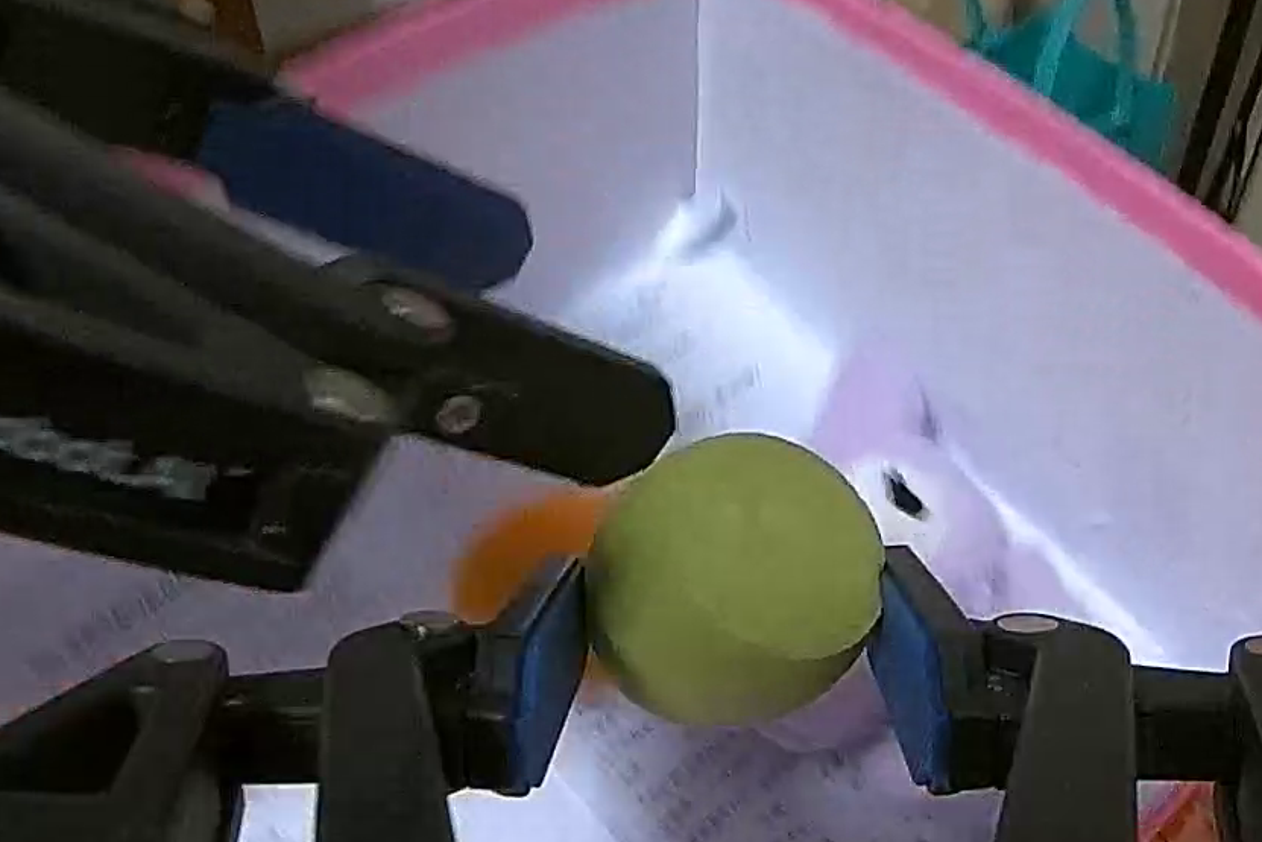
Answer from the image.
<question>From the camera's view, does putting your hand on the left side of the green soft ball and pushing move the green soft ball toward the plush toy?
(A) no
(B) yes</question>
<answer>B</answer>
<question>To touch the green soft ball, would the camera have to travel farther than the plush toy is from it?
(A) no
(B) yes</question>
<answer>A</answer>
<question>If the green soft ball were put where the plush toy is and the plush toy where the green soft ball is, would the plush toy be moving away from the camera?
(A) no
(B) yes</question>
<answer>A</answer>
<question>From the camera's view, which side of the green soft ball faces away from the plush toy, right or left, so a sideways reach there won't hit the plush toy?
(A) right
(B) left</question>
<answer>B</answer>
